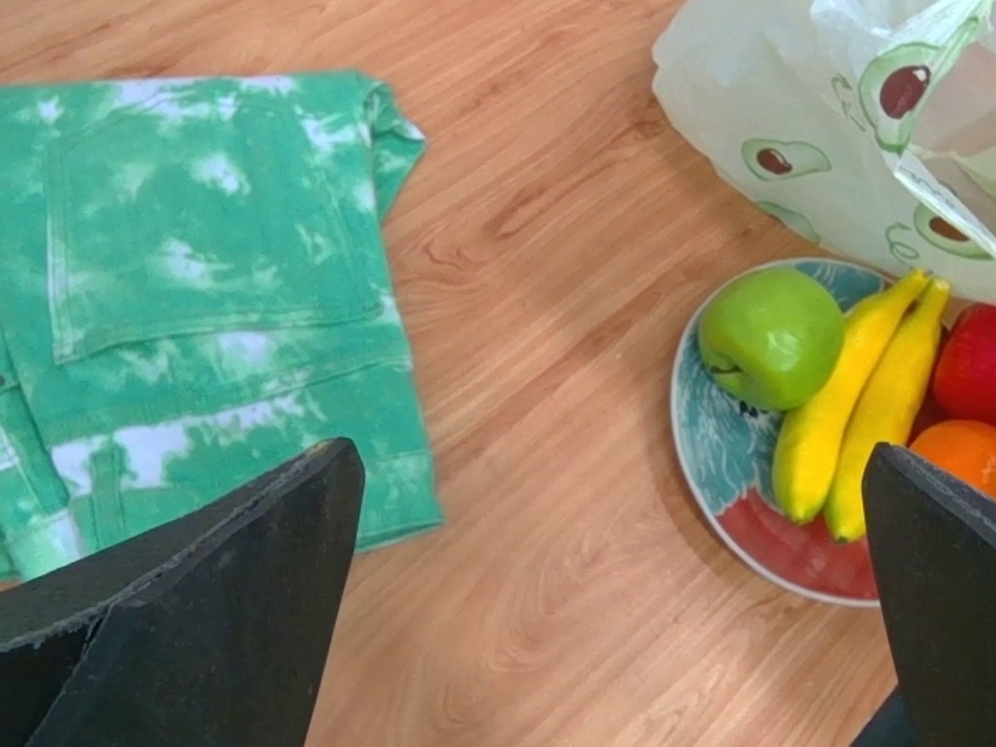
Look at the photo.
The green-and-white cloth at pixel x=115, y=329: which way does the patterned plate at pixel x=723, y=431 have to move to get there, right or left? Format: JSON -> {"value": "left"}
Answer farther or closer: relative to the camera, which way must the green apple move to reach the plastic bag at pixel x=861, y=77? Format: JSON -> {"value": "closer"}
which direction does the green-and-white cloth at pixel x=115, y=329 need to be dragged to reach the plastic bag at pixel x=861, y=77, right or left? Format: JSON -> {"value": "right"}
